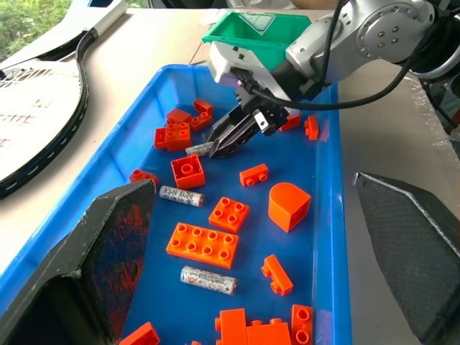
1. Looking at the orange brick located at x=197, y=244, how wide is it? Reply in plain English.
The orange brick located at x=197, y=244: about 0.029 m.
2. What is the longest measurement of the orange brick located at x=197, y=244? Reply in plain English.
Probably 0.058 m.
3. If I'm looking through this camera, how far away is the orange brick located at x=197, y=244? Reply in plain English.
Looks like 0.247 m.
4. If I drew a straight line from the silver battery located at x=210, y=280 to the orange brick located at x=197, y=244, how long would it be? Reply in plain English.
Straight line: 0.036 m.
5. Please report the distance between the lens and the silver battery located at x=210, y=280. Reply in plain English.
I'd estimate 0.223 m.
